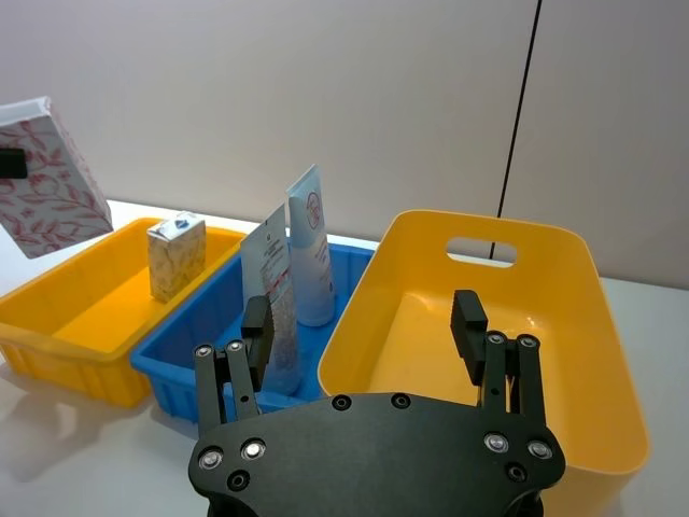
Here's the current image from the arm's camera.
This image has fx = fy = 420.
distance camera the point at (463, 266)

Approximately 510 mm

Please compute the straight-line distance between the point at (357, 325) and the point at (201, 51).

Approximately 493 mm

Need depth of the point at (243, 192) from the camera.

Approximately 716 mm

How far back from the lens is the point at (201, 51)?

Approximately 616 mm

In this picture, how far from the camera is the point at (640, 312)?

Approximately 531 mm

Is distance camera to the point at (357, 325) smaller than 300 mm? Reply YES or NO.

NO

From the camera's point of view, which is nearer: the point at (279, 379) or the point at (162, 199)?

The point at (279, 379)

